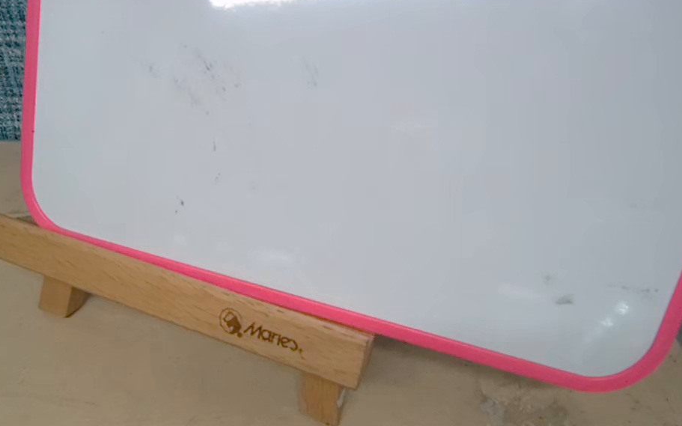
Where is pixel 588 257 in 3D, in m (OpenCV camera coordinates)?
(0.090, 0.017, 0.198)

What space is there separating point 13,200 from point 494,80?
0.329m

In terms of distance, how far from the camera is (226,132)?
211mm

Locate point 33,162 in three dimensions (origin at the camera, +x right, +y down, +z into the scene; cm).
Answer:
(-14.3, -2.2, 22.5)

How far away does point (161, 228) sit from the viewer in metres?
0.219

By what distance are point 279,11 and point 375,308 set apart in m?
0.116

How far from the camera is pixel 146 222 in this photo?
220mm

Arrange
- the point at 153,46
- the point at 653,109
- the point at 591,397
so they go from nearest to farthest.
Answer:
the point at 653,109, the point at 153,46, the point at 591,397

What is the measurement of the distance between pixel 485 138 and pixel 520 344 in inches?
2.99

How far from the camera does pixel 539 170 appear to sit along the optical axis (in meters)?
0.197

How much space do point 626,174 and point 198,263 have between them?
16.9cm

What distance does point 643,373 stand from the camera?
20.0 cm

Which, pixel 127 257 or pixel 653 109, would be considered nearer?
pixel 653 109

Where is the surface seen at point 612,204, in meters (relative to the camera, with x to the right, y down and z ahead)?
(0.096, -0.001, 0.195)

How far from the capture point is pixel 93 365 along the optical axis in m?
0.238

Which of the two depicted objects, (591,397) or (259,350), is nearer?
(259,350)

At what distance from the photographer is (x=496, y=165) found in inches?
7.84

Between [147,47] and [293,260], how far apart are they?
10.2 centimetres

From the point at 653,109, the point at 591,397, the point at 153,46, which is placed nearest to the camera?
the point at 653,109

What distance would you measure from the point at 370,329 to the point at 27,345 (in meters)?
0.181

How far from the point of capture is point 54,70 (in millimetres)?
219

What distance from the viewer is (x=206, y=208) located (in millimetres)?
216
